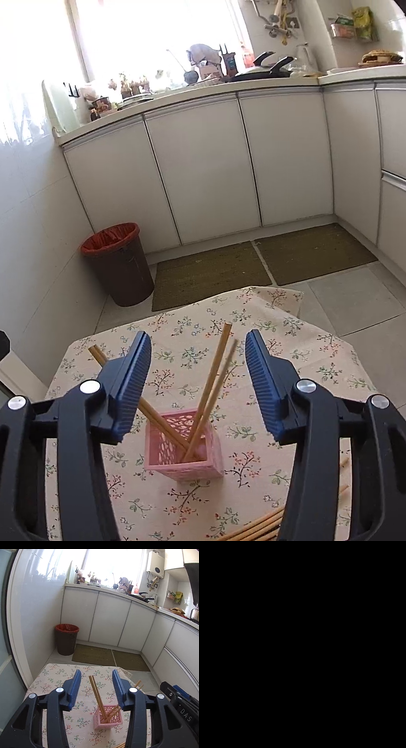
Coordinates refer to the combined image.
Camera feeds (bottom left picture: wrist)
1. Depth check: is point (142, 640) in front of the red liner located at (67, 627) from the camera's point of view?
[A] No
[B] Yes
[A] No
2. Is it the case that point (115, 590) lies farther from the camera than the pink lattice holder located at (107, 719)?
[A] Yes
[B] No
[A] Yes
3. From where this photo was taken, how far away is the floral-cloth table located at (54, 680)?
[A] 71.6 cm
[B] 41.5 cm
[B] 41.5 cm
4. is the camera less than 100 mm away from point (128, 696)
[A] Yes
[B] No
[A] Yes
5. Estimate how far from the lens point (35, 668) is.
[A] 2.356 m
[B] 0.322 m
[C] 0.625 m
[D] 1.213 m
[C] 0.625 m
